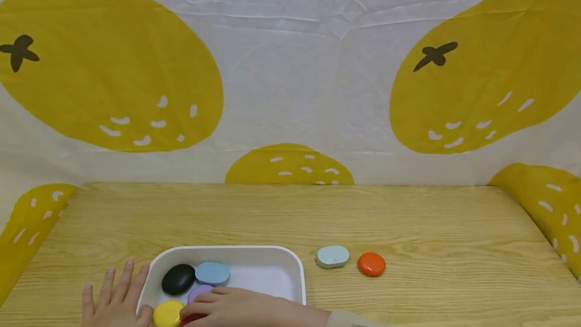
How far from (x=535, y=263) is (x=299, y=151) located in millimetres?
524

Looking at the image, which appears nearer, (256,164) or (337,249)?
(337,249)

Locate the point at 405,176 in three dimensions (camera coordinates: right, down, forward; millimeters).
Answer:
(270, 35, 734)

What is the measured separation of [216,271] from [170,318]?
103mm

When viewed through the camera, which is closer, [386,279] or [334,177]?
[386,279]

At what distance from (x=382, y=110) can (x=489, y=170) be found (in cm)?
34.6

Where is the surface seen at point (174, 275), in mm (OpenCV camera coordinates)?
(-196, 211, 509)

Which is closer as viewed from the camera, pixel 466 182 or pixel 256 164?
pixel 256 164

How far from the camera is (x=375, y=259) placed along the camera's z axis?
560mm

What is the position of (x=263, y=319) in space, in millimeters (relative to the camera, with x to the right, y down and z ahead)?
(-37, 240, 410)

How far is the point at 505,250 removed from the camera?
2.023 feet

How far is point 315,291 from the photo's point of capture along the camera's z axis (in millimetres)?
522

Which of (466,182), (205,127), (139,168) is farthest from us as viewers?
(466,182)

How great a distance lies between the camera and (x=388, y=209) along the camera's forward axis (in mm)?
683

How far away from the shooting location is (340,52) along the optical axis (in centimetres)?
50.4

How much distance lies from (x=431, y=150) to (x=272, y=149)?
1.096ft

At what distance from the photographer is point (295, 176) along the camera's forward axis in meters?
0.705

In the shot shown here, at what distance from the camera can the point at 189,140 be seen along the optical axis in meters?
0.623

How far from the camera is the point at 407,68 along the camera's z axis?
0.519 m

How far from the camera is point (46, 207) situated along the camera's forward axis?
56.5cm

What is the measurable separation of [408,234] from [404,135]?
0.222m

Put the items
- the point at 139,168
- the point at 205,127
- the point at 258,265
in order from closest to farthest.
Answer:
the point at 258,265 < the point at 205,127 < the point at 139,168

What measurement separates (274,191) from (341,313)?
37.2 cm
